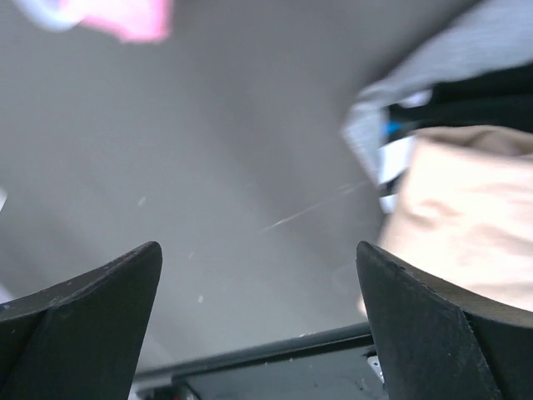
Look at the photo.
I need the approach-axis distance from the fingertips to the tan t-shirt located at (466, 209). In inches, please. The forward offset of the tan t-shirt located at (466, 209) from the gripper's fingertips along the tool axis is 2.4 in.
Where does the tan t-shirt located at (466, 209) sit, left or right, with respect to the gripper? To bring the tool in line with the tan t-shirt located at (466, 209), nudge it right.
